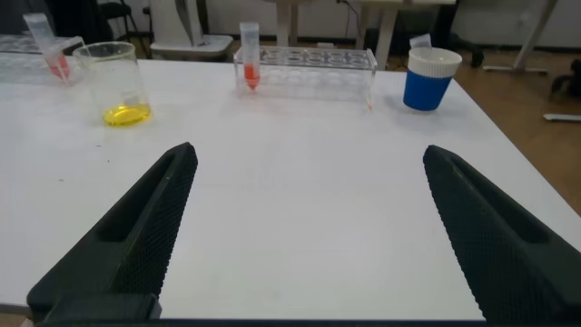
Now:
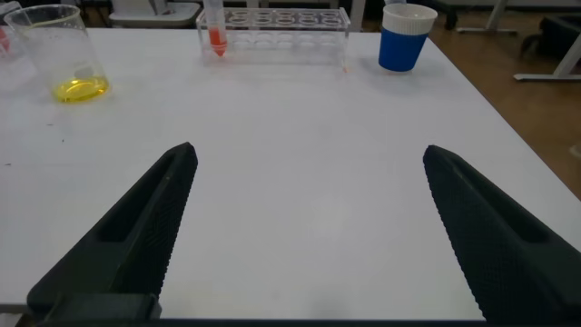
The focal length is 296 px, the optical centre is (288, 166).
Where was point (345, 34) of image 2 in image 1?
[371, 73]
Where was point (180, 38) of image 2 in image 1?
[216, 71]
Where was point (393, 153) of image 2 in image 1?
[415, 190]
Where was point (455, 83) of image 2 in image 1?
[479, 124]
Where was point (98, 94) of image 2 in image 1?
[141, 120]
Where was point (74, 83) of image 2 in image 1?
[121, 108]
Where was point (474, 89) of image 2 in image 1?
[498, 131]
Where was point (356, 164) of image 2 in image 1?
[378, 199]
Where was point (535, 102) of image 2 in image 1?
[567, 143]
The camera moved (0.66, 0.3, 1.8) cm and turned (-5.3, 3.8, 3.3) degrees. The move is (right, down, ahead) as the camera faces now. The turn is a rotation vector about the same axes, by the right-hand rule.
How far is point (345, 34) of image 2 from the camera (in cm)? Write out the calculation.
Match in image 1: (371, 73)
Lens distortion: small
With the camera's turn undone = (371, 73) rotated by (5.3, -3.8, -3.3) degrees = (346, 39)
Parallax in y = 39 - 34 = 5 px, too small to triangulate
Estimated depth ≈ 46.7 cm
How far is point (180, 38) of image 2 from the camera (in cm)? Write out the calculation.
Match in image 1: (216, 71)
Lens distortion: small
With the camera's turn undone = (216, 71) rotated by (5.3, -3.8, -3.3) degrees = (185, 43)
Parallax in x = 185 - 180 = 5 px, too small to triangulate
Estimated depth ≈ 59.2 cm
